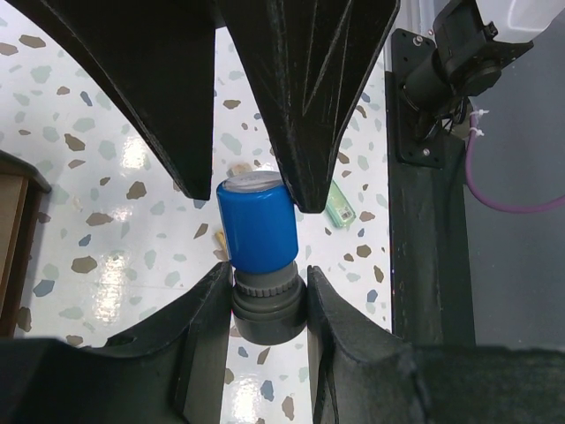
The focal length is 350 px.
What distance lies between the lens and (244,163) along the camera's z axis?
14.10 inches

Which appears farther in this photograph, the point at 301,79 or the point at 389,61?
the point at 389,61

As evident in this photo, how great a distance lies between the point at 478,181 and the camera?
0.468 metres

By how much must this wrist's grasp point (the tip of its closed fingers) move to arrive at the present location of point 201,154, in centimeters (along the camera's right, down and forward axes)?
(-3.1, -5.2, 0.7)

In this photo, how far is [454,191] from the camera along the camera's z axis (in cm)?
44.8

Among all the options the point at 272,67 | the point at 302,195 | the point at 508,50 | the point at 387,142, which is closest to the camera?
the point at 272,67

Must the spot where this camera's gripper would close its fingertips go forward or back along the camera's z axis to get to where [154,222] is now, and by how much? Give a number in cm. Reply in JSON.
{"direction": "forward", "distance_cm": 16.9}

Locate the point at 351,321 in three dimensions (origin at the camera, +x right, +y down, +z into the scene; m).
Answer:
(0.016, 0.027, 0.085)

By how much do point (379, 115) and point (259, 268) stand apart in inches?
14.64

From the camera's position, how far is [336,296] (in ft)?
0.347

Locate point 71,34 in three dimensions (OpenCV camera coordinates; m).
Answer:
(-0.074, -0.062, 0.116)

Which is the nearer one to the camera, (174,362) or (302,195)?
(174,362)

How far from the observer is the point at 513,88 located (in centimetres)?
53.6

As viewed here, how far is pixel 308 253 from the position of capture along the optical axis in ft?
1.188

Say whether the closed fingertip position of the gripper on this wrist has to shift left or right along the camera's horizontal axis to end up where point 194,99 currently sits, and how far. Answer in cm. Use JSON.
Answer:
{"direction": "left", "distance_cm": 3.3}

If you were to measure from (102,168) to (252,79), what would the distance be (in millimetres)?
269

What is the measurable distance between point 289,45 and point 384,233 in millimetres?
334

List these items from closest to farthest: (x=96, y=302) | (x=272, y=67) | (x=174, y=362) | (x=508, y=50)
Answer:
(x=174, y=362) < (x=272, y=67) < (x=96, y=302) < (x=508, y=50)

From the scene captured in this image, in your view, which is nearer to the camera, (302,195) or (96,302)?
(302,195)

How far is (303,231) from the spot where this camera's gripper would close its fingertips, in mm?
219

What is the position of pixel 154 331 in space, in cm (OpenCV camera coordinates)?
(-3.0, 2.7, 7.8)

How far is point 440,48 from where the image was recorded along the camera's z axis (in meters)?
0.360

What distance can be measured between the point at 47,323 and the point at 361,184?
0.333 metres

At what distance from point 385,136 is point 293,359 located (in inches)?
11.28

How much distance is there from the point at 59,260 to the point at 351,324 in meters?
0.287

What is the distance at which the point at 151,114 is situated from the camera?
0.132 metres

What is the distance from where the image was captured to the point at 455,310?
0.403 metres
